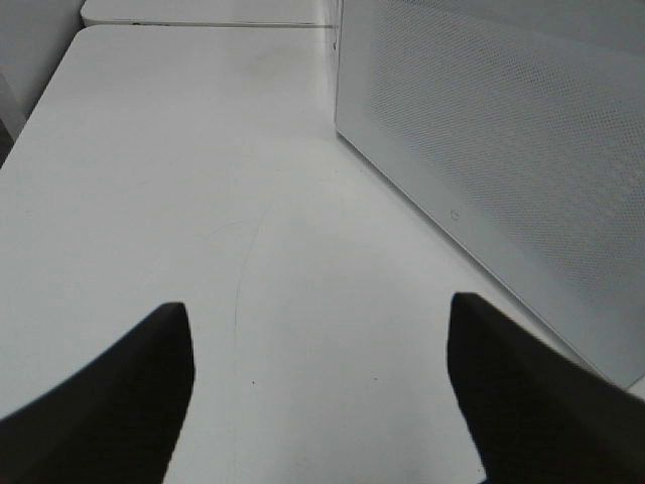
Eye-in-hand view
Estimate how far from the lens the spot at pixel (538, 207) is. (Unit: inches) approx. 13.6 inches
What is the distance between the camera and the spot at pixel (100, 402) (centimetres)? approx. 7.7 centimetres
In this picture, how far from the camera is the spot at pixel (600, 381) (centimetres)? approx. 7.9 centimetres
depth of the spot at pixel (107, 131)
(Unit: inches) approx. 21.6 inches
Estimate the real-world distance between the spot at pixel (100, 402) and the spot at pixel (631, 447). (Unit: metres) approx. 0.073 metres
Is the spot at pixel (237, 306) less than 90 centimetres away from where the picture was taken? yes
